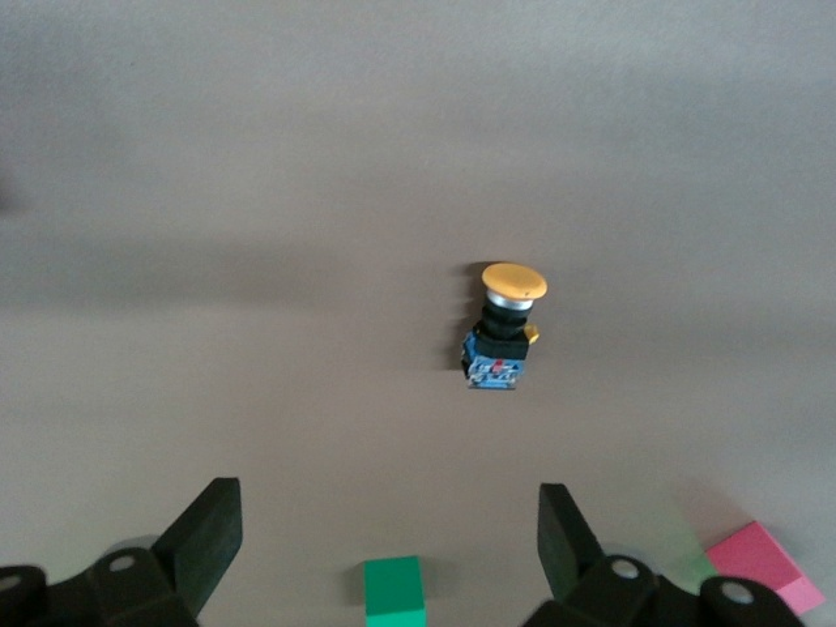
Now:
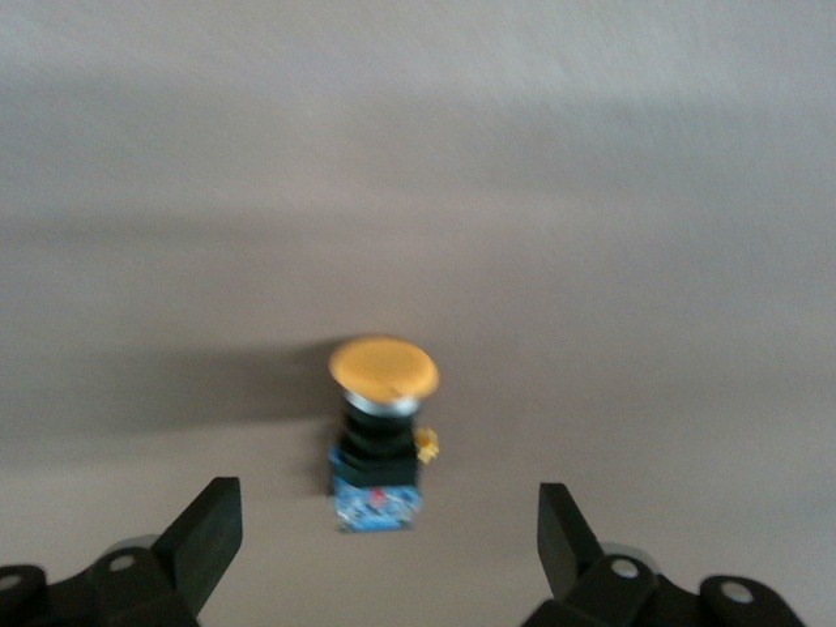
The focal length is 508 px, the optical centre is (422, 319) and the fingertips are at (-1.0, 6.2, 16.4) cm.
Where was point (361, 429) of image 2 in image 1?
[493, 316]
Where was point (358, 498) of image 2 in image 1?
[485, 365]
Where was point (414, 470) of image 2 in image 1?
[525, 350]
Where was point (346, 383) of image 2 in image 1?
[491, 286]
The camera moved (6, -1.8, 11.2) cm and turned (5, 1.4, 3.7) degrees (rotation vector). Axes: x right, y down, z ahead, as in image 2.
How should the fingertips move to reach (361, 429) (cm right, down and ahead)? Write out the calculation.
Match in image 1: (493, 316)
Lens distortion: small
With the camera's turn undone = (493, 316) rotated by (-5, -1.4, -3.7) degrees = (482, 356)
Disparity in x = 482 − 361 = 121 px
Pixels from centre = 482 − 422 = 60 px
Depth = (focal length × move right − pixels from centre × move ahead) ÷ disparity = (508 × 6 − 60 × 11.2) ÷ 121 = (3048 − 672) ÷ 121 = 2376 ÷ 121 = 19.6 cm
Right of the camera = (x − centre x) × depth ÷ focal length = (361 − 422) × 19.6 ÷ 508 = -2.4 cm
Down from the camera = (y − centre y) × depth ÷ focal length = (429 − 319) × 19.6 ÷ 508 = 4.2 cm
From the fingertips = (right, down, depth) − fingertips = (-2.4, 4.2, 19.6) − (-1.0, 6.2, 16.4) = (-1.4, -2.0, 3.2) cm
Between the fingers? no
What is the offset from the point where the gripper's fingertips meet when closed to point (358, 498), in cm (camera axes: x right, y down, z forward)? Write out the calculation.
Match in image 1: (485, 365)
Lens distortion: small
With the camera's turn undone = (485, 365) rotated by (-5, -1.4, -3.7) degrees = (477, 406)
Disparity in x = 477 − 358 = 119 px
Pixels from centre = 477 − 422 = 55 px
Depth = (focal length × move right − pixels from centre × move ahead) ÷ disparity = (508 × 6 − 55 × 11.2) ÷ 119 = (3048 − 616) ÷ 119 = 2432 ÷ 119 = 20.4 cm
Right of the camera = (x − centre x) × depth ÷ focal length = (358 − 422) × 20.4 ÷ 508 = -2.6 cm
Down from the camera = (y − centre y) × depth ÷ focal length = (498 − 319) × 20.4 ÷ 508 = 7.2 cm
From the fingertips = (right, down, depth) − fingertips = (-2.6, 7.2, 20.4) − (-1.0, 6.2, 16.4) = (-1.6, 1.0, 4.0) cm
Between the fingers? no
